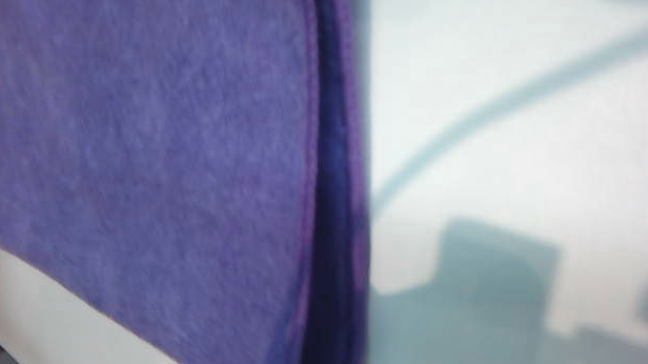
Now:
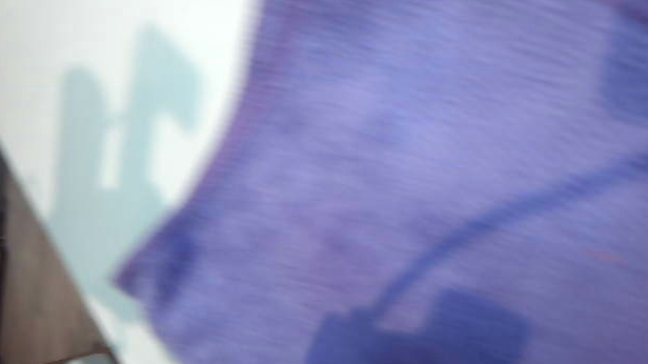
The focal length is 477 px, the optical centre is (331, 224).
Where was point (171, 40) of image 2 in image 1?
out of view
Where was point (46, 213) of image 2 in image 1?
out of view
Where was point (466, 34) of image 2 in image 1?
out of view
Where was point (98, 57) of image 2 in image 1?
out of view
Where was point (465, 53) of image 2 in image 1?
out of view
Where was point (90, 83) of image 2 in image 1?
out of view
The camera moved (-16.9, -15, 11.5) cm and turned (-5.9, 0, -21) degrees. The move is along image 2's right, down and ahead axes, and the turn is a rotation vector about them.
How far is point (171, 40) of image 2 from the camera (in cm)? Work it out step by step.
Same point in image 1: out of view, so can't triangulate
Depth by eye ≈ 21.2 cm
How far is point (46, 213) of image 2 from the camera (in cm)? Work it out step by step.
Same point in image 1: out of view, so can't triangulate
Depth by eye ≈ 33.6 cm
